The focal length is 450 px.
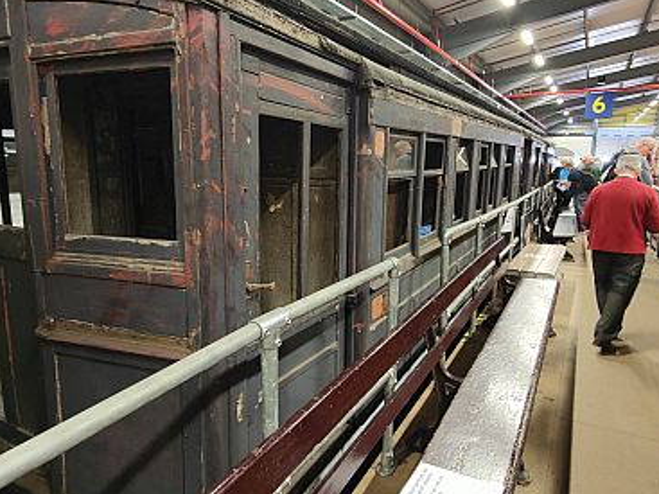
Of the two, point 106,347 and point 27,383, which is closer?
point 106,347

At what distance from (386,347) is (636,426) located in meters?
2.12

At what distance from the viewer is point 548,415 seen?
3.62 m

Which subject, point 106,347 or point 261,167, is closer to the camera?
point 106,347

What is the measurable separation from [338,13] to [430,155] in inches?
62.4

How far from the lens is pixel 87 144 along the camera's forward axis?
80.5 inches

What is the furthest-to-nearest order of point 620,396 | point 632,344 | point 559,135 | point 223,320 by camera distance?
1. point 559,135
2. point 632,344
3. point 620,396
4. point 223,320

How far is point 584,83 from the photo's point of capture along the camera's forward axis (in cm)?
1607

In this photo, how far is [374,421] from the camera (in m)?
2.39

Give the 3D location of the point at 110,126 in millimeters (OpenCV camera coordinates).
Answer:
(-1111, -613, 2269)

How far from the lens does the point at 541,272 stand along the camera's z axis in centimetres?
536

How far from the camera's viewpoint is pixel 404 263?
327 centimetres

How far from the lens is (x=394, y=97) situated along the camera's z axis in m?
2.78

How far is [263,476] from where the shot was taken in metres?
1.45

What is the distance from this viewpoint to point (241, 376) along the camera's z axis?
6.18 ft

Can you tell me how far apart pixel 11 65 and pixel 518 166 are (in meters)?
7.94

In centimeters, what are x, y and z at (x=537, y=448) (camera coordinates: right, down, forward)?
(148, 143, 322)

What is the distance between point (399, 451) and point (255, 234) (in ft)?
7.04

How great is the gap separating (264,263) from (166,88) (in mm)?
1069

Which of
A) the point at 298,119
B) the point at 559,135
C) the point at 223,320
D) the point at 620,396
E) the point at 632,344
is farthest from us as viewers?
the point at 559,135

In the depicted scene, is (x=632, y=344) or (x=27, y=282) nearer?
(x=27, y=282)

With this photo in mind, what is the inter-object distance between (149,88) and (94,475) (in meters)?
1.85

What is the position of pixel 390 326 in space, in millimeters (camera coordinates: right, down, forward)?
(343, 440, 2520)
